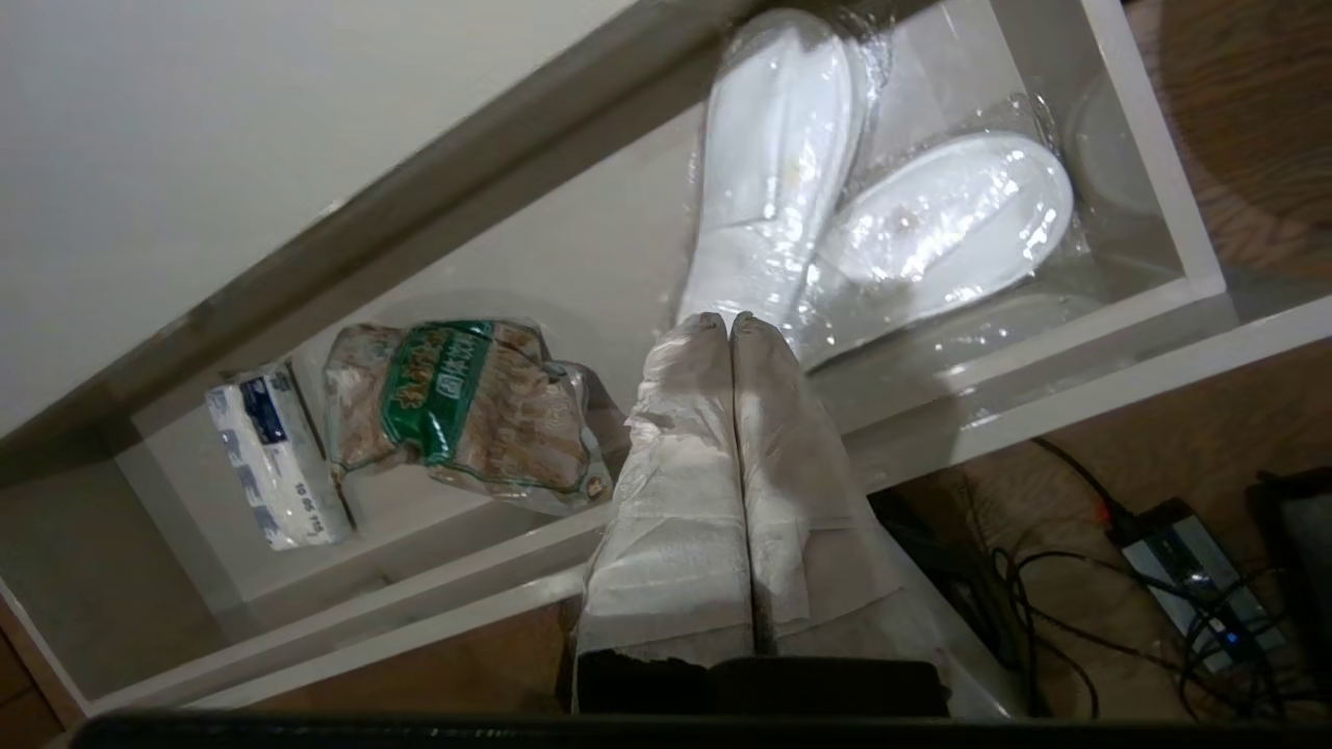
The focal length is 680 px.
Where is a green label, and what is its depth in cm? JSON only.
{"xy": [441, 352], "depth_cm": 56.1}
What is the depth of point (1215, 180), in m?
0.795
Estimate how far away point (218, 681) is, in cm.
58.5
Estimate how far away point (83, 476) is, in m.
0.786
